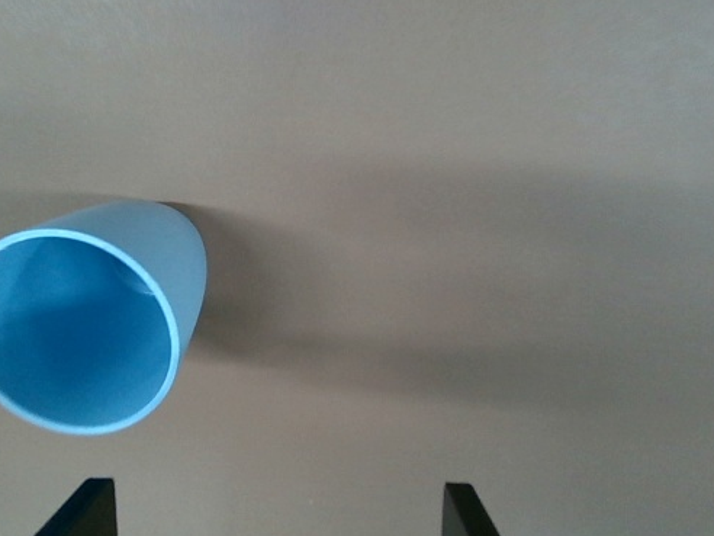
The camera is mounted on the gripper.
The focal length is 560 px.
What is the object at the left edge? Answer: A blue cup.
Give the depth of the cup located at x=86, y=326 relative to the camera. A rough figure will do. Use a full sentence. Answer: Judging by eye, the cup located at x=86, y=326 is 10 inches from the camera.
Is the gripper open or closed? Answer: It's open.
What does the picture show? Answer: A blue cup sits on a plain beige-grey surface, casting a shadow to the right, with two dark gripper fingertips at the bottom edge.
